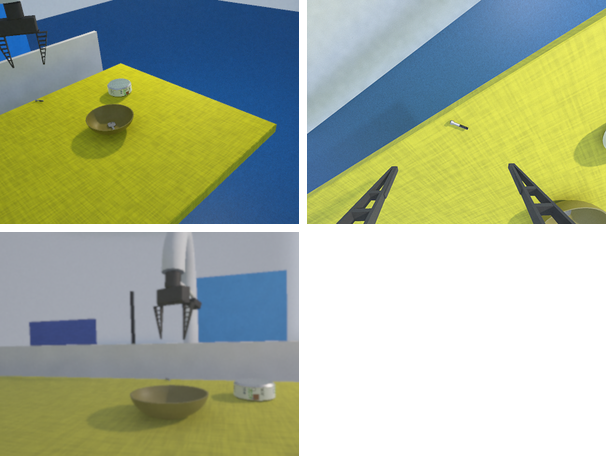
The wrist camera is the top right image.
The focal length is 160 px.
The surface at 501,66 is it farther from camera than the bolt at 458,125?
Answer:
yes
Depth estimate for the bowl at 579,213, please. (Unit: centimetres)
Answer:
Maybe 36.0 cm.
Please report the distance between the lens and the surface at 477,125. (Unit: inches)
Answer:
10.4 in or so.
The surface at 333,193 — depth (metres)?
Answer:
The camera is 0.333 m from the surface at 333,193.
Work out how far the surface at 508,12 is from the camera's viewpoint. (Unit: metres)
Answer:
I'd estimate 0.925 m.
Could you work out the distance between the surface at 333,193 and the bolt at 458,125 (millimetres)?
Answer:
My estimate is 311 mm.
